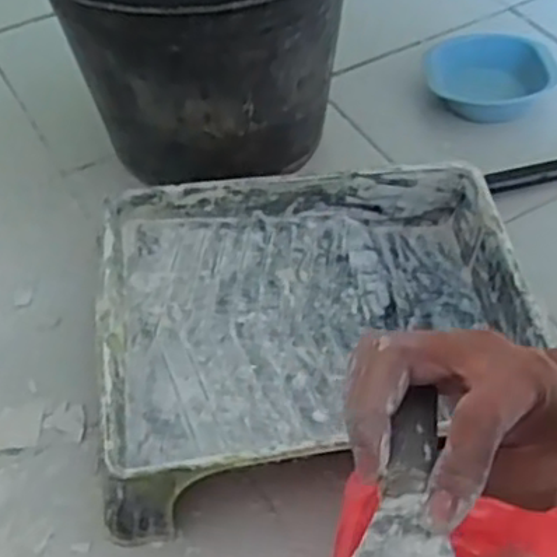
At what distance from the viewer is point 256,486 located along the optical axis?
2.135ft

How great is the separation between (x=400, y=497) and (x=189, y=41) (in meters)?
0.47

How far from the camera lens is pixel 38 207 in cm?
87.8

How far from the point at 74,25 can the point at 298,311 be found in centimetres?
30.1

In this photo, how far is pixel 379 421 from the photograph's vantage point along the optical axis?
1.053 feet

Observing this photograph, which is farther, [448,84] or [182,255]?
[448,84]

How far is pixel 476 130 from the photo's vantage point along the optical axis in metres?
0.95

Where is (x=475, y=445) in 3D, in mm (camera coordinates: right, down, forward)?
(70, 60, 299)

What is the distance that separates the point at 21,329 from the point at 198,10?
1.050ft

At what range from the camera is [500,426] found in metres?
0.30

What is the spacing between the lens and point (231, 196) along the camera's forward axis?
0.77 m

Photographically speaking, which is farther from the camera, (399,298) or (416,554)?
(399,298)

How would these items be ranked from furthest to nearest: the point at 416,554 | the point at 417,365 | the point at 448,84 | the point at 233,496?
the point at 448,84, the point at 233,496, the point at 417,365, the point at 416,554

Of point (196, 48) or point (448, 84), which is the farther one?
point (448, 84)

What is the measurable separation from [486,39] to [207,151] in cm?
37.3

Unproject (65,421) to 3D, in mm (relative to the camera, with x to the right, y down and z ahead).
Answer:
(-171, 115, 699)

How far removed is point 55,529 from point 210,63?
387 millimetres

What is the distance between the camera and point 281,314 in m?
0.71

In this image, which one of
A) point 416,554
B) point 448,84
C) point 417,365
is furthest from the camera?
point 448,84

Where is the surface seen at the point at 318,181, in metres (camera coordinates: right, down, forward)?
(0.037, -0.089, 0.772)

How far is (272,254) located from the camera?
2.490ft

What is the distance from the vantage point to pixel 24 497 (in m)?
0.66

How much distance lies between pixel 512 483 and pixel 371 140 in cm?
63.5
